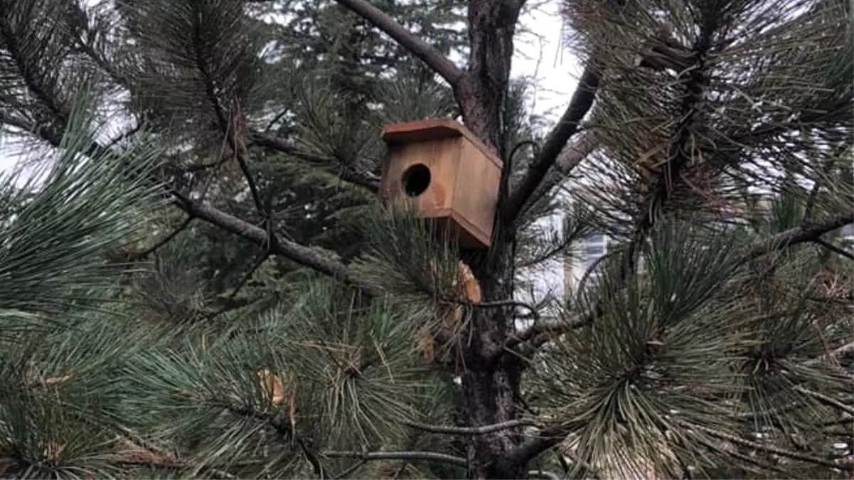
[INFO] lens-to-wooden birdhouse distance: 2.20 metres.
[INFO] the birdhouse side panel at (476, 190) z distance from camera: 2.25 metres.
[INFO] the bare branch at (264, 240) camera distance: 2.30 metres.
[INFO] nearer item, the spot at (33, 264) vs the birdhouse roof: The spot at (33, 264).
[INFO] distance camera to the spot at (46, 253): 1.29 metres.
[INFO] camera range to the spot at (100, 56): 2.32 metres.
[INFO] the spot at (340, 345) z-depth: 1.87 metres.
